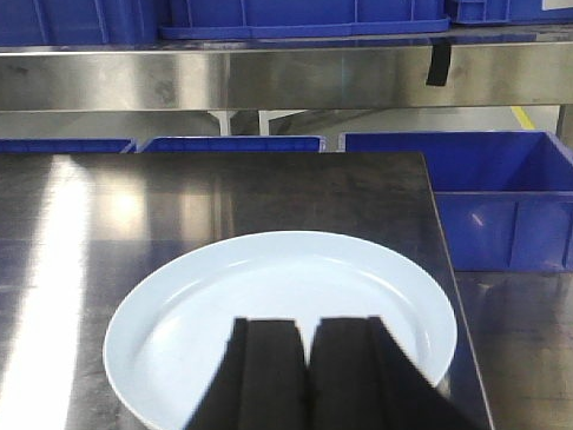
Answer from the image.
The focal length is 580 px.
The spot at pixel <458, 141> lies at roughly 1.229 m from the camera.
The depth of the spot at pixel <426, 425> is 0.081 m.
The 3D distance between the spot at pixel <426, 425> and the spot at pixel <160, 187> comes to 0.476 m.
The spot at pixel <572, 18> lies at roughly 0.679 m from the camera.
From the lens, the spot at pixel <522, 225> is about 1.031 m away.
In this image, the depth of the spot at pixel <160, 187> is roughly 0.535 m.
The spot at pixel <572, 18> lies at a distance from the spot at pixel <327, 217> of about 0.440 m.
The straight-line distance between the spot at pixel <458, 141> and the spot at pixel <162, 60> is 0.820 m.
